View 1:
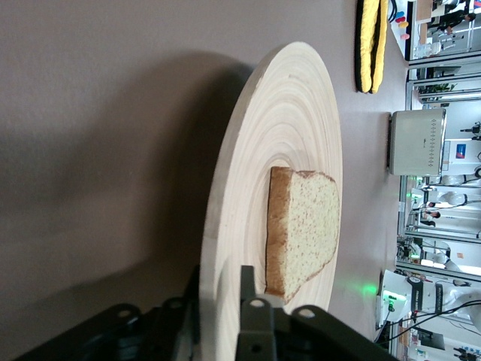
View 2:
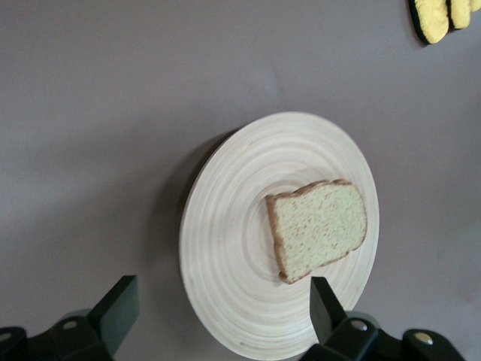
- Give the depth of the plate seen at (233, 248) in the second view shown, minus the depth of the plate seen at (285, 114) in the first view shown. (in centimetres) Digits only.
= 10.6
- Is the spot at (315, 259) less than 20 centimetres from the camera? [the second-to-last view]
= no
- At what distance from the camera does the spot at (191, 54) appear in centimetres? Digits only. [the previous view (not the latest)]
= 19.0
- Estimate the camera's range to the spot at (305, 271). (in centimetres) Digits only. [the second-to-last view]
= 27.2
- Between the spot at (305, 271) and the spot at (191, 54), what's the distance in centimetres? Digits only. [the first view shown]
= 20.7
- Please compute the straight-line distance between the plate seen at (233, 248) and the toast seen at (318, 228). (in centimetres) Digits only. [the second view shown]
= 12.0
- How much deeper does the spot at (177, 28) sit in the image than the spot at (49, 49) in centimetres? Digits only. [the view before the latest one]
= 5.8
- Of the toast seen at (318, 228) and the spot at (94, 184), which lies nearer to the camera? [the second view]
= spot at (94, 184)
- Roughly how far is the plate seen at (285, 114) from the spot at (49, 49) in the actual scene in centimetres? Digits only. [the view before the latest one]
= 16.1
